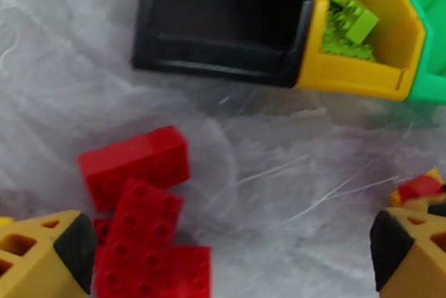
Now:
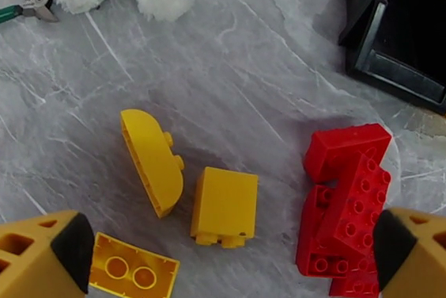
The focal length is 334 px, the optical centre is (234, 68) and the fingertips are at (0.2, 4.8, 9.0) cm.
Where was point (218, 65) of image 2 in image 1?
out of view
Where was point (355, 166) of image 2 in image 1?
[121, 196]
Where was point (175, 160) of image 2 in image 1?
out of view
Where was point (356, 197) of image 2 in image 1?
[116, 238]
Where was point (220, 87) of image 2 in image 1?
out of view
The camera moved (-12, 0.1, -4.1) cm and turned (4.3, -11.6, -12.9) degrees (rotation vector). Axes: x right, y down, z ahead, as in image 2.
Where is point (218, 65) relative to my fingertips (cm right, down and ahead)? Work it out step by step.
Same point in image 1: out of view, so can't triangulate
Estimated depth ≈ 26.6 cm
Right of the camera = (x - centre x) * depth / focal length = (218 - 234) * 26.6 / 334 = -1.3 cm
Down from the camera = (y - centre y) * depth / focal length = (65 - 68) * 26.6 / 334 = -0.2 cm
From the fingertips = (right, down, depth) - fingertips = (-1.3, -0.2, 26.6) - (0.2, 4.8, 9.0) = (-1.5, -5.0, 17.6) cm
If I closed now, would that point be between the fingertips? no
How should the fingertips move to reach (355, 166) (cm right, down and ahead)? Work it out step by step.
Same point in image 1: (121, 196)
Lens distortion: too large to triangulate
Estimated depth ≈ 19.9 cm
Right of the camera ≈ 7.8 cm
Down from the camera ≈ 6.4 cm
From the fingertips = (right, down, depth) - fingertips = (7.8, 6.4, 19.9) - (0.2, 4.8, 9.0) = (7.6, 1.6, 10.9) cm
If I closed now, would that point be between the fingertips? no
